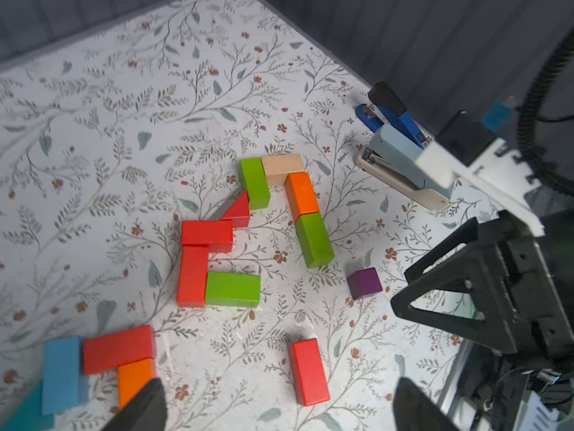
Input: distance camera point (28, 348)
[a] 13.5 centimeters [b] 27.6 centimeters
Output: b
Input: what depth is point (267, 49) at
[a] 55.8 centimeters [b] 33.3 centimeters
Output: a
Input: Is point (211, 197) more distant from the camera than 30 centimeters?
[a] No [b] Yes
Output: b
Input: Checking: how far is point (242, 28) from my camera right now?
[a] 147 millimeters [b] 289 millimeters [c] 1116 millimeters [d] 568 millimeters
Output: d
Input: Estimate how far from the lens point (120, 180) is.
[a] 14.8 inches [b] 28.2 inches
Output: a
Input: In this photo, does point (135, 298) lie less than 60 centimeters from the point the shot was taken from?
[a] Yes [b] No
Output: a
